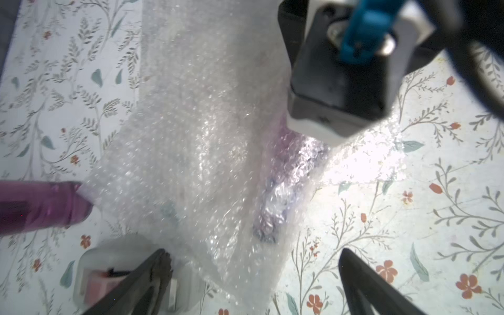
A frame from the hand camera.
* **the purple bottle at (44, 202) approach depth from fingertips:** 9.4 cm
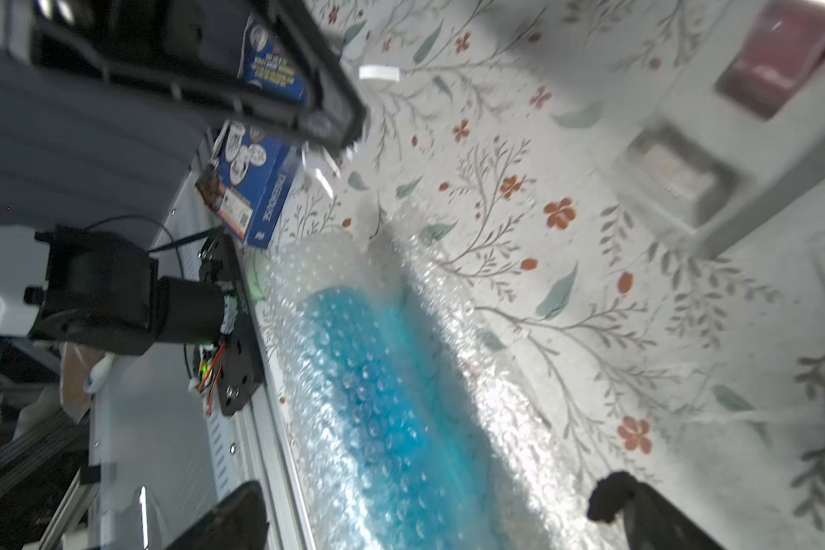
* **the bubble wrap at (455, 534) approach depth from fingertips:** 4.3 cm
